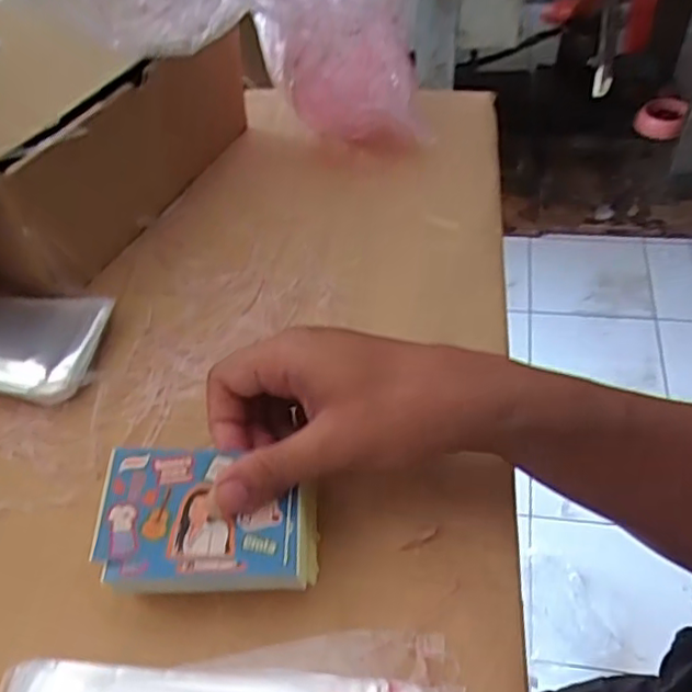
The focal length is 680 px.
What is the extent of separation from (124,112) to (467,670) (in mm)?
414

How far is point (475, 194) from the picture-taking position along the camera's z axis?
558mm

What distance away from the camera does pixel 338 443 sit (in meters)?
0.305

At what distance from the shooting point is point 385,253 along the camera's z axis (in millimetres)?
516

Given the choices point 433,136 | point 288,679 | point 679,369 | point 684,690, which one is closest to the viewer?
point 288,679

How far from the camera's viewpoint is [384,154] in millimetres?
583

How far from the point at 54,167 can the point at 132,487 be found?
226 millimetres

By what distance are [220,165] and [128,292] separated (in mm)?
161

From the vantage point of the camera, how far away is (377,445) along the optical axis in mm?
306

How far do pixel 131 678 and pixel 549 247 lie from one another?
1941 millimetres

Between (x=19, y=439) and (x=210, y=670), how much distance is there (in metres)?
0.187

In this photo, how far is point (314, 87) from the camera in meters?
0.555

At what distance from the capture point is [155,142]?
52.4 centimetres

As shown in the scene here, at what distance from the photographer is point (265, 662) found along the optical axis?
0.977ft

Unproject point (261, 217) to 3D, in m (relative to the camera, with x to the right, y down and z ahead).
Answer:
(-0.066, -0.096, 0.551)

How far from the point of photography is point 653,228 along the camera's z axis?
6.876 feet

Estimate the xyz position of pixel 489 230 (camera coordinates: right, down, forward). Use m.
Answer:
(0.106, -0.082, 0.530)

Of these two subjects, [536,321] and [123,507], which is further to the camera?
[536,321]

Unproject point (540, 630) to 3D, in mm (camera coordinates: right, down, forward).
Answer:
(350, 512, 1172)

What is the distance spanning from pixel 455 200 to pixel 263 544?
1.094 ft

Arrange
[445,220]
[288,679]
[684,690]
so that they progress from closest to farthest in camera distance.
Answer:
[288,679]
[684,690]
[445,220]

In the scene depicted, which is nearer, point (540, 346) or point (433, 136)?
point (433, 136)

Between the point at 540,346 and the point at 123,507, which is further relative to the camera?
the point at 540,346
